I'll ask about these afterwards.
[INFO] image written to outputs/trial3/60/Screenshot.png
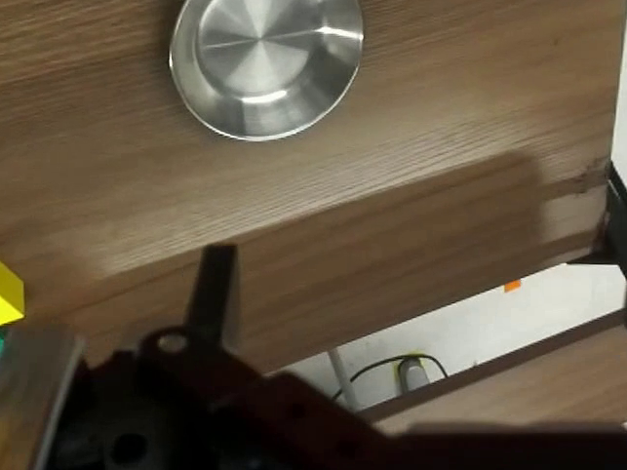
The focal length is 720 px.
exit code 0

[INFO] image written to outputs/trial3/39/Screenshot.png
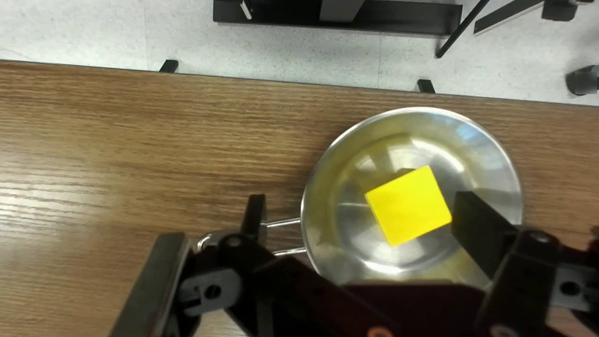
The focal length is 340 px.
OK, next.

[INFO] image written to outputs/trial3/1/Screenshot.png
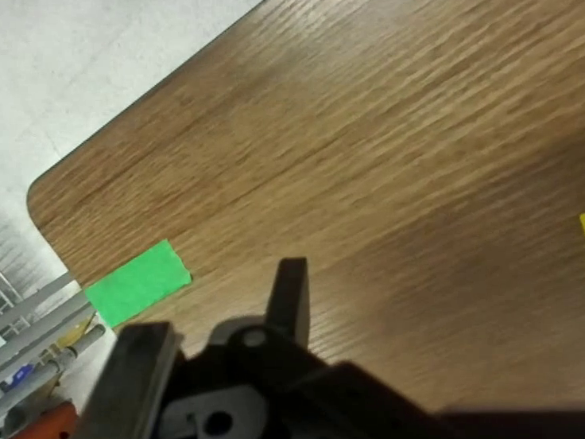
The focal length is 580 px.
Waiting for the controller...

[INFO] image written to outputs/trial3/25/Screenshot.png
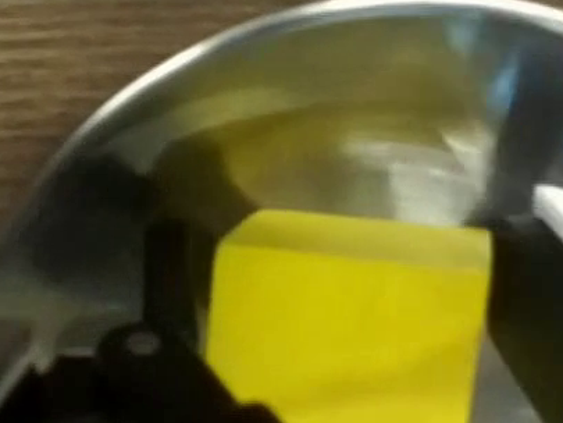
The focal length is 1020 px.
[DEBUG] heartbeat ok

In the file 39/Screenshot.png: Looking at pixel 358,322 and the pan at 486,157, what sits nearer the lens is pixel 358,322.
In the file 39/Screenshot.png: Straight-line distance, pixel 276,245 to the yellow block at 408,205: 4 inches.
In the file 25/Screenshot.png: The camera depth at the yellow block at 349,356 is 6 inches.
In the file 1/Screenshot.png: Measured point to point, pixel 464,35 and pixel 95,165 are 7 inches apart.
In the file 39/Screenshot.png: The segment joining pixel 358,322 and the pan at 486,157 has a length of 7 inches.
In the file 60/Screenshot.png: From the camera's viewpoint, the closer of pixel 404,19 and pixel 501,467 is pixel 501,467.
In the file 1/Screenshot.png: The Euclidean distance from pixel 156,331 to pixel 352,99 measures 6 inches.
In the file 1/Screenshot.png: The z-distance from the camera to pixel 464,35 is 8 inches.
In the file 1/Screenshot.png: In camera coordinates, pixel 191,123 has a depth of 10 inches.
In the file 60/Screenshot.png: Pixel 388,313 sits 26 inches from the camera.
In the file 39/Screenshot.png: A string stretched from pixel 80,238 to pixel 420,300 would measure 10 inches.
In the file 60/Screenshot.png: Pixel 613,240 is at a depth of 27 inches.
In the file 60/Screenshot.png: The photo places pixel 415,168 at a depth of 23 inches.
